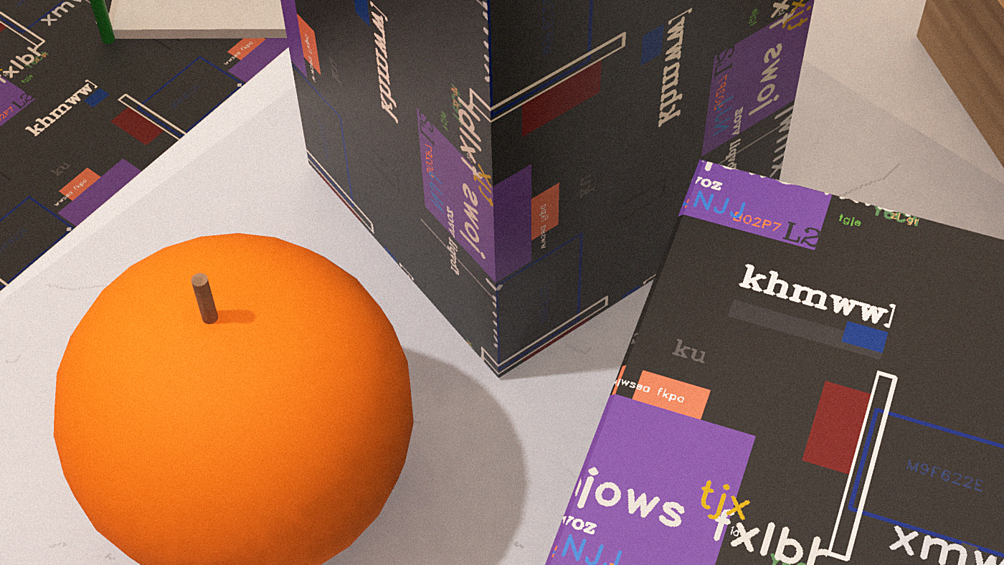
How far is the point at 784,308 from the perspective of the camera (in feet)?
0.780

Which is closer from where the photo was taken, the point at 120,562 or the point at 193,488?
the point at 193,488

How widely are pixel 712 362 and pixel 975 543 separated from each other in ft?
0.143

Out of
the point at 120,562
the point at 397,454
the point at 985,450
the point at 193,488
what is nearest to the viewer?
the point at 985,450

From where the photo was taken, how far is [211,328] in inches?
9.91

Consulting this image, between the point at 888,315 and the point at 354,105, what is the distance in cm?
11.0

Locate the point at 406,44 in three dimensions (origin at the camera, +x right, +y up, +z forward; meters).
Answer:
(-0.015, 0.038, 0.262)

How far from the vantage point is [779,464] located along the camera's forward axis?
223 mm

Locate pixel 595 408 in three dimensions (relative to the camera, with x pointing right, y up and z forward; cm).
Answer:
(1.8, -2.4, 30.7)

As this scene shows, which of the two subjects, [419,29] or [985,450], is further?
[419,29]

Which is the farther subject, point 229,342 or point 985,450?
point 229,342

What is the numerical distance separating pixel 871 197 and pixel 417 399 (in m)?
0.104

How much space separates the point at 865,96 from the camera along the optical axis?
35.2 cm

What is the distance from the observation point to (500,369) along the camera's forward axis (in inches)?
12.12

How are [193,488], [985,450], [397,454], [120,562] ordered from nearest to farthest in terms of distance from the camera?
[985,450] → [193,488] → [397,454] → [120,562]

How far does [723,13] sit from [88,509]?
0.132 m

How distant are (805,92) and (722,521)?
0.157 m

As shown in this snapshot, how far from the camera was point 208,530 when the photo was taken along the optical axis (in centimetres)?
25.0

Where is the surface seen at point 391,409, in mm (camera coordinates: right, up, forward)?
(-18, -20, 263)

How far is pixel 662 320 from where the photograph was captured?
237 mm

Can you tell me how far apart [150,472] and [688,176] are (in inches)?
4.52

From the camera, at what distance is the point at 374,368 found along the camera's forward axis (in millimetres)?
261

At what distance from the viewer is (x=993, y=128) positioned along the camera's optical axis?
1.111 feet
